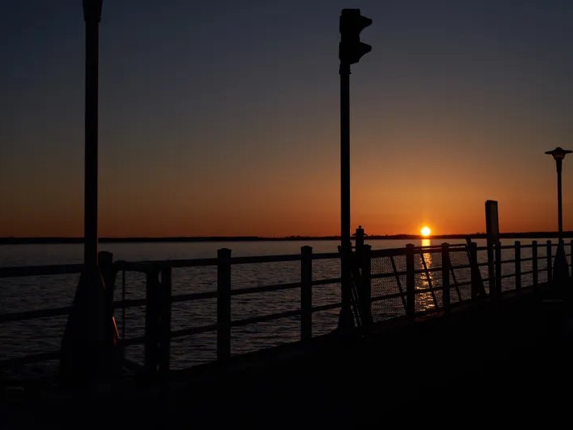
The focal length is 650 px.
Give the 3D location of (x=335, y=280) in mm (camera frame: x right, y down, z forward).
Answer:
(777, 1030, 10190)

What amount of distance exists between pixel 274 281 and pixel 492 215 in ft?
134

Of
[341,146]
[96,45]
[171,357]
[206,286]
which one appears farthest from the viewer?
[206,286]

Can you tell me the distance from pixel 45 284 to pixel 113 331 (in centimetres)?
6549

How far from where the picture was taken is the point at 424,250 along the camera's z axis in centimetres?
1444

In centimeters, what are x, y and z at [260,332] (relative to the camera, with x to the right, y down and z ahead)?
(-99, 442, 2446)

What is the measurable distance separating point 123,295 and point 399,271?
6941mm

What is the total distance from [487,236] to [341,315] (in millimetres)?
10052

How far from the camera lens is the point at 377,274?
1204 centimetres

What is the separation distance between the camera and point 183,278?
66747 mm

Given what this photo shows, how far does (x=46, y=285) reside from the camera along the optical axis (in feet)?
217

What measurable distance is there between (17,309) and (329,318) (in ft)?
71.0

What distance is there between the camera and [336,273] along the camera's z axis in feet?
250

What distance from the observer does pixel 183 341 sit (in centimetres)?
2271

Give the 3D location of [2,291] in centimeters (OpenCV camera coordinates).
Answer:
(-2521, 676, 5732)

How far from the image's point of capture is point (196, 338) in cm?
2340

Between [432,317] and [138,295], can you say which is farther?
[138,295]

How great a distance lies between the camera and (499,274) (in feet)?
58.7

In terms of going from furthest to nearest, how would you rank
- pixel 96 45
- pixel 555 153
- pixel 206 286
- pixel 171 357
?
pixel 206 286, pixel 555 153, pixel 171 357, pixel 96 45

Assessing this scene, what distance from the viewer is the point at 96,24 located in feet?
22.7

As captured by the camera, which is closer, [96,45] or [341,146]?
[96,45]

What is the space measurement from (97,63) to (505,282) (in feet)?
172

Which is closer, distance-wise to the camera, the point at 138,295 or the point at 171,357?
the point at 171,357
